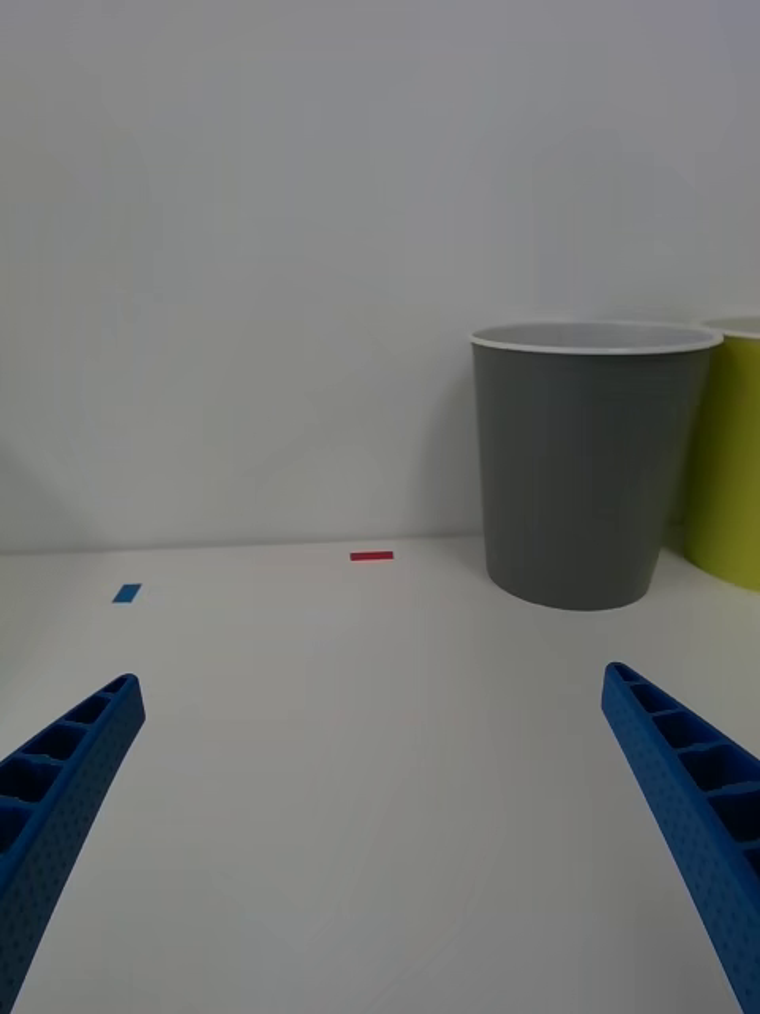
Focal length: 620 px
Does a 8 cm opening suffice to grasp the gray bin seen at (588,468) across its width?
no
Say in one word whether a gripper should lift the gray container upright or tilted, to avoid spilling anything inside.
upright
How far back from the lens is the gray bin seen at (588,468)? Answer in centimeters. A rough figure will do. Leave out the unit.
48
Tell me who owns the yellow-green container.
The photo can't show who owns it.
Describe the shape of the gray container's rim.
round
